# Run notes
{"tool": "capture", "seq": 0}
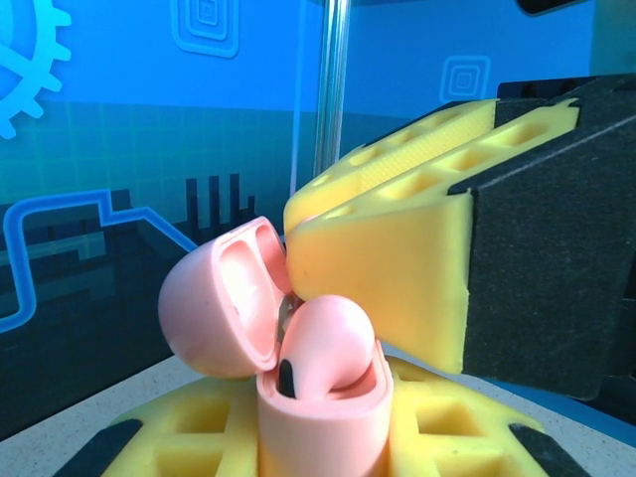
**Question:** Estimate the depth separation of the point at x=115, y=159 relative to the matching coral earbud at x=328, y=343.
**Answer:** 444 mm

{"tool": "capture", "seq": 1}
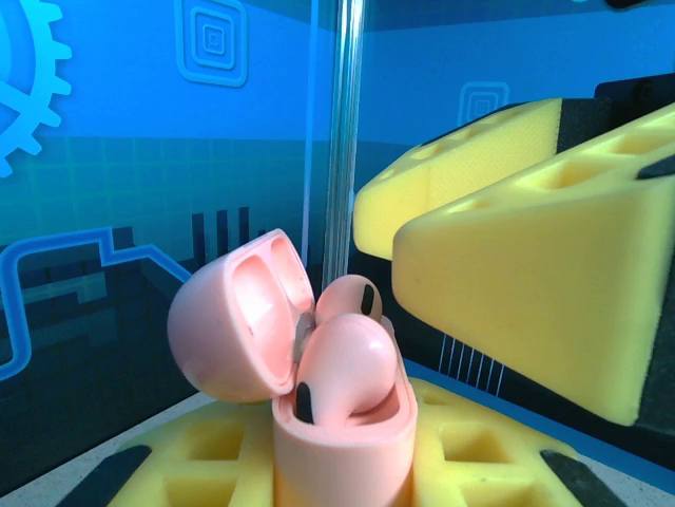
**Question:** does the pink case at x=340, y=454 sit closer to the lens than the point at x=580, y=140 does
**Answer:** yes

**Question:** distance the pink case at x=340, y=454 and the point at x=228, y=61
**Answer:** 632 mm

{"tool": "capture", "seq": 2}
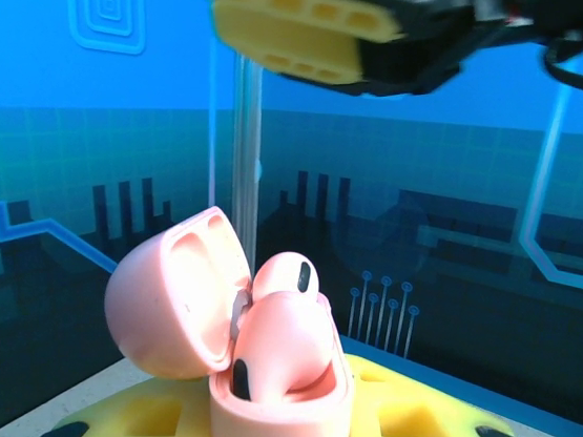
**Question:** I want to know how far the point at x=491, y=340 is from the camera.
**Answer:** 652 mm

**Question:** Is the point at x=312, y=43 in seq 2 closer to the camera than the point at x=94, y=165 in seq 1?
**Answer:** yes

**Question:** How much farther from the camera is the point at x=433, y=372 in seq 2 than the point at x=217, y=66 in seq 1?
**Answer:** 131 mm

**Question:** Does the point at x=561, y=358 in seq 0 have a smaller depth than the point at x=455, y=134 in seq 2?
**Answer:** yes

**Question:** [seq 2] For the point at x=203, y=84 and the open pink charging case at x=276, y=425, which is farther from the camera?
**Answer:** the point at x=203, y=84

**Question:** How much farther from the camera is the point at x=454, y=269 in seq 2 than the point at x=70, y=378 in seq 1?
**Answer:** 155 mm

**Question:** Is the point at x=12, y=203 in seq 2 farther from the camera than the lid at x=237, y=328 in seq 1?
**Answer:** yes

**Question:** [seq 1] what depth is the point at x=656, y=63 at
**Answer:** 505 mm

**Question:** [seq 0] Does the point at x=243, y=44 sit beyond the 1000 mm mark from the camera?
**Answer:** no

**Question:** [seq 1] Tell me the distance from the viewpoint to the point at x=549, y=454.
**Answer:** 62 mm

